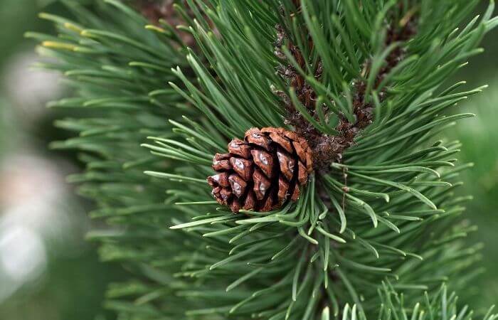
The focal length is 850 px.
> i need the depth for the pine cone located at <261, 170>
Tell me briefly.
Around 0.319 metres.
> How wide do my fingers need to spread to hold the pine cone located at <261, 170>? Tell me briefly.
Roughly 0.031 metres.
